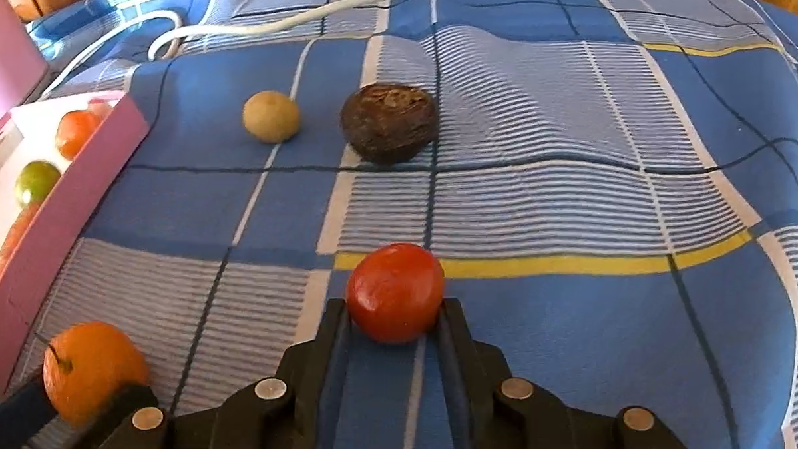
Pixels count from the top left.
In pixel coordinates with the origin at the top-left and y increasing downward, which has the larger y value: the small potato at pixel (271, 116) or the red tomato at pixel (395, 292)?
the red tomato
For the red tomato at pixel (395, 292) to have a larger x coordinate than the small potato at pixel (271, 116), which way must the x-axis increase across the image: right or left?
right
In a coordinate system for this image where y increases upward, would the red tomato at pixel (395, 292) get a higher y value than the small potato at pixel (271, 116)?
no
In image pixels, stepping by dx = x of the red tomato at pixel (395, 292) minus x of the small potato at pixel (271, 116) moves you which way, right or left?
right
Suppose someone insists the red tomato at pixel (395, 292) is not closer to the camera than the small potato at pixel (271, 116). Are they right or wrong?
wrong
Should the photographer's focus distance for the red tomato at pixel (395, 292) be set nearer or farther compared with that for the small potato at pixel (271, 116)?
nearer
